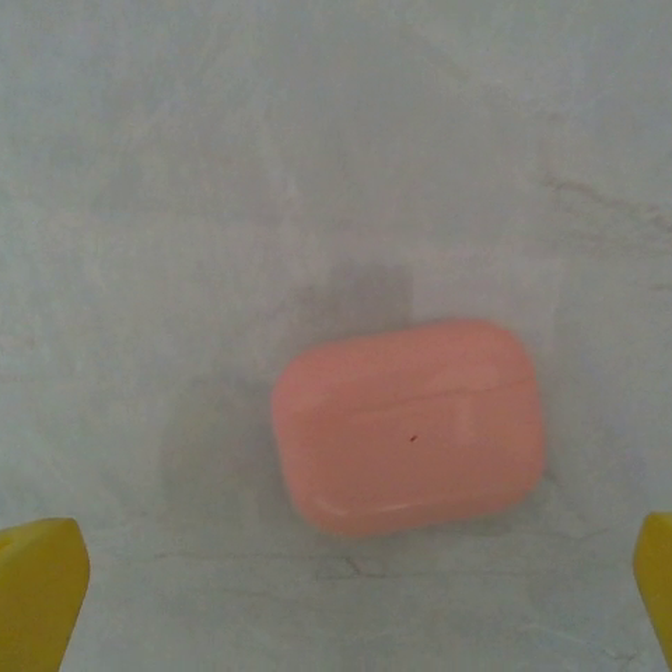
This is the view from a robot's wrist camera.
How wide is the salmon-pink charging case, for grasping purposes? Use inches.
2.3 in or so.

